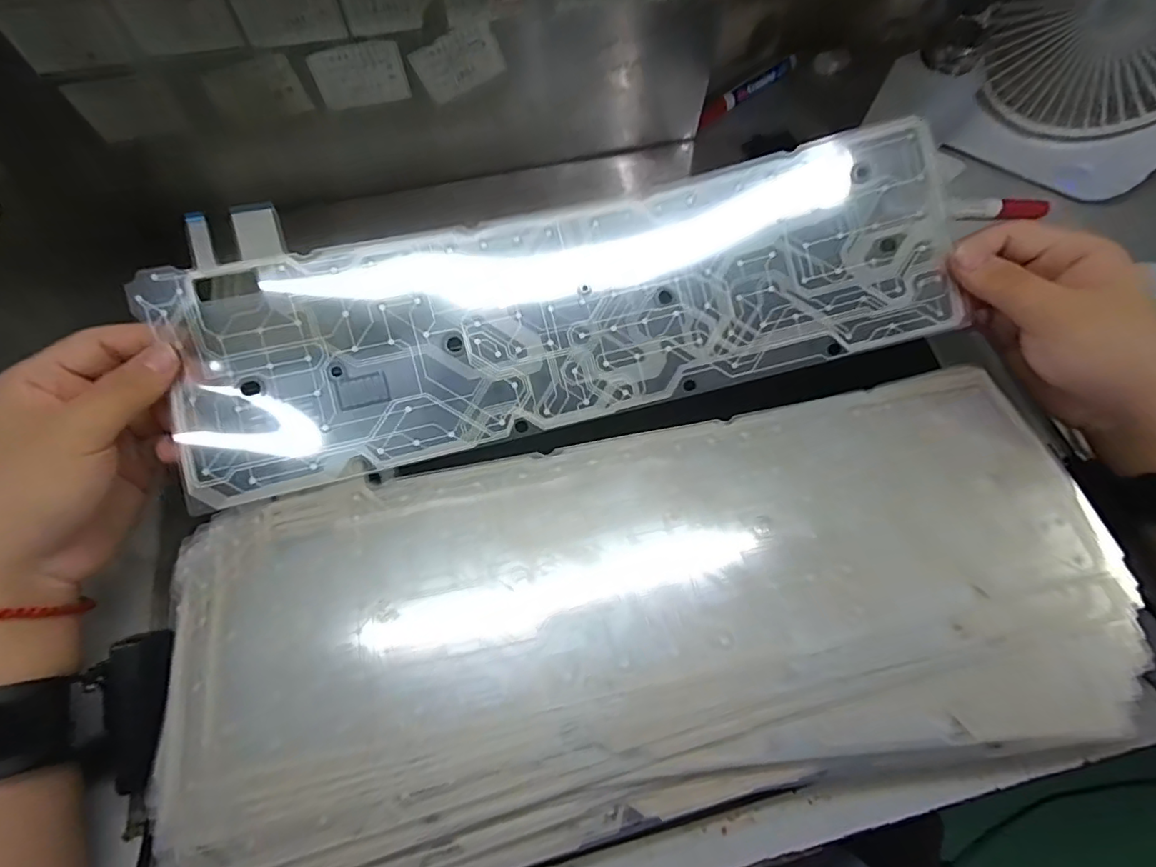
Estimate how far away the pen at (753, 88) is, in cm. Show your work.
Opposite edges: (699, 119), (796, 57)
Real span across the view ≈ 10.8 cm
Span in the image = √((796 − 699)² + (119 − 57)²) = 115 px
Focal length ≈ 530 px
Distance = focal length × real span ÷ span in the image = 530 × 10.8 ÷ 115 = 49.8 cm
